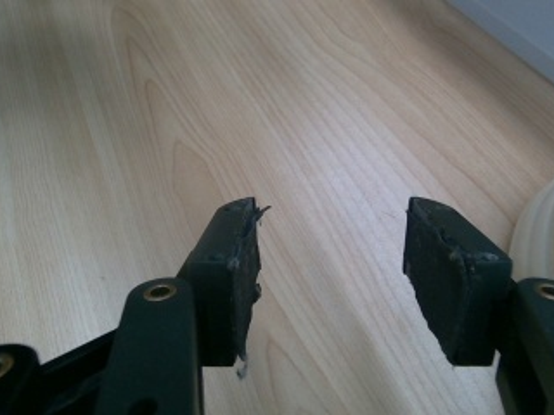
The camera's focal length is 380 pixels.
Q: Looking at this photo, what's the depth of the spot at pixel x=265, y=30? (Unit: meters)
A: 0.256 m
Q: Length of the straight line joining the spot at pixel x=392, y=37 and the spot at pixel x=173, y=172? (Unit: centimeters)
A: 15.9 cm
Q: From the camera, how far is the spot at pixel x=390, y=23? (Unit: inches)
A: 9.4 in
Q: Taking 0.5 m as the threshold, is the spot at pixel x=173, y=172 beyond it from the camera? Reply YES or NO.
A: NO
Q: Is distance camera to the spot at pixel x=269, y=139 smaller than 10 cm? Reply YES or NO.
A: NO
